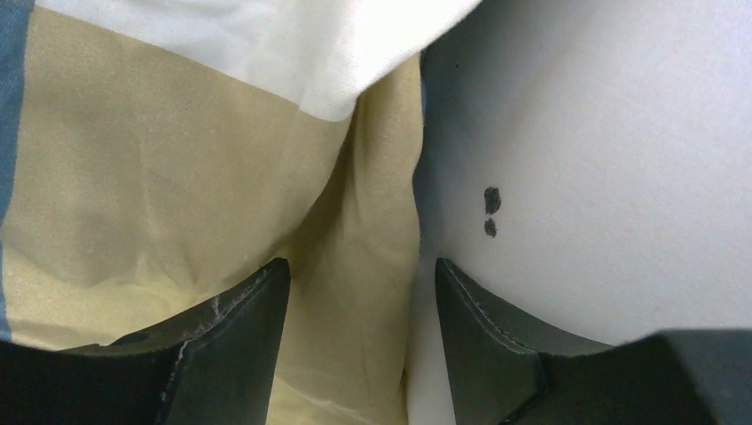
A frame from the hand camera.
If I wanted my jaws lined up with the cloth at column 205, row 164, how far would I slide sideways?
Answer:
That's 2.2 in to the left.
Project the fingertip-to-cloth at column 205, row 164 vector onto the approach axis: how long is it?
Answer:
About 0.8 in along the axis.
